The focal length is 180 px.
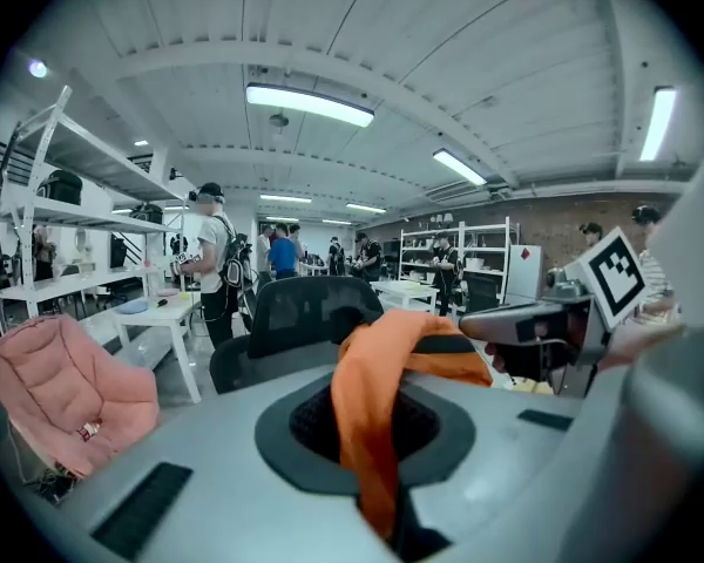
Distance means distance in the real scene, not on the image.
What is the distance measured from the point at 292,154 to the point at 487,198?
13.211 ft

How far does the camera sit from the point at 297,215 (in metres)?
4.468

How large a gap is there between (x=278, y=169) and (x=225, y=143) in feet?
3.824

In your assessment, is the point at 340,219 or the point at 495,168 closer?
the point at 495,168

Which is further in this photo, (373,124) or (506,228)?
(506,228)

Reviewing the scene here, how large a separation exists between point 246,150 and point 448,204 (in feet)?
14.616

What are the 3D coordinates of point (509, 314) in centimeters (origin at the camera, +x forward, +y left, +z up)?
(13.1, -14.5, -3.3)

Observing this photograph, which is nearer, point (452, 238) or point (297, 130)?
point (297, 130)

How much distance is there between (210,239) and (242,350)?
1.038 m

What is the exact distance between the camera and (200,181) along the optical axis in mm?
2943

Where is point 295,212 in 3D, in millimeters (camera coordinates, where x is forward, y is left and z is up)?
(4431, 1530, 1834)

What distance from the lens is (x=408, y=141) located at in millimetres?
2110

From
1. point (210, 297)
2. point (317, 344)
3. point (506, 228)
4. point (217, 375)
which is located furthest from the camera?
point (506, 228)

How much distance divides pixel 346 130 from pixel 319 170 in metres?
1.324

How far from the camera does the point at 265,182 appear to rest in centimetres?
364.2

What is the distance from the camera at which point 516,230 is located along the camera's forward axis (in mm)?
2625

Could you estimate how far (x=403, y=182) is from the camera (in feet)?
11.542

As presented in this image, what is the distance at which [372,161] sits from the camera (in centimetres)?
281.4

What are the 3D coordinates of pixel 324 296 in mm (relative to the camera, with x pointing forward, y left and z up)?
(449, 70, -38)

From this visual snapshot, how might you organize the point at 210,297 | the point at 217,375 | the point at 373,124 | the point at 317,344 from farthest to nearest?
1. the point at 373,124
2. the point at 210,297
3. the point at 317,344
4. the point at 217,375

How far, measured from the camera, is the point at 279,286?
387 millimetres

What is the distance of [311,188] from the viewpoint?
13.456ft

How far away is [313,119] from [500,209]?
12.630 ft
